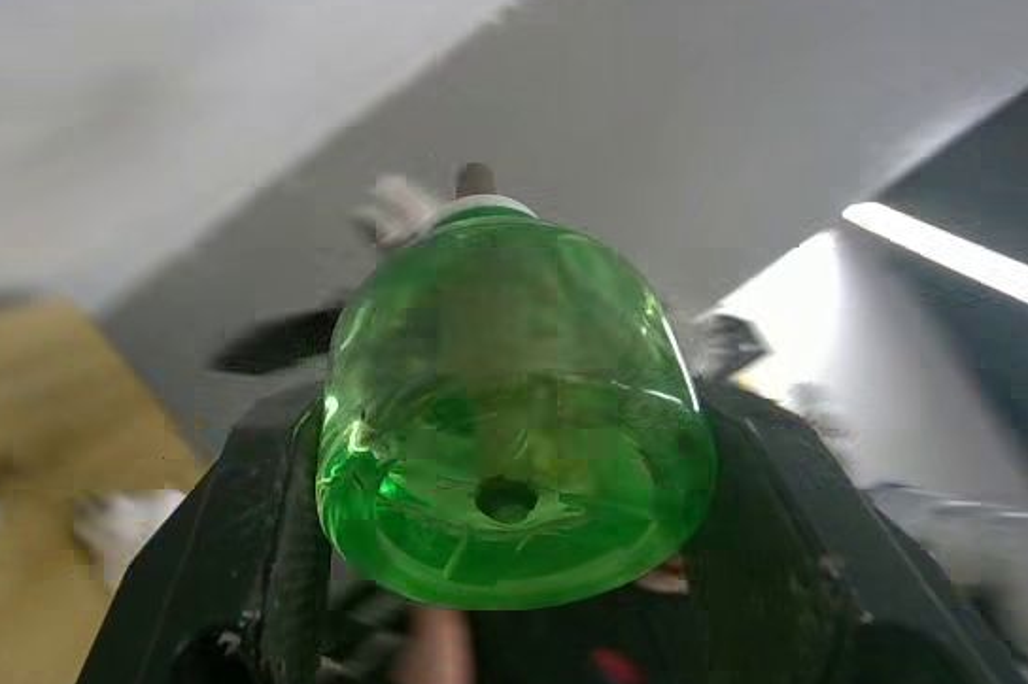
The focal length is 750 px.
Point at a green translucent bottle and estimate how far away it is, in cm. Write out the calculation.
Location: (518, 443)
Opposite edges: (325, 402), (696, 402)
Apparent span = 696 − 325 = 371 px
True span ≈ 3.8 cm
Distance = focal length × true span ÷ apparent span = 750 × 3.8 ÷ 371 = 7.7 cm
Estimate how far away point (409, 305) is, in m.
0.086
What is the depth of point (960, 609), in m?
0.058
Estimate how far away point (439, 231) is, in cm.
9.9
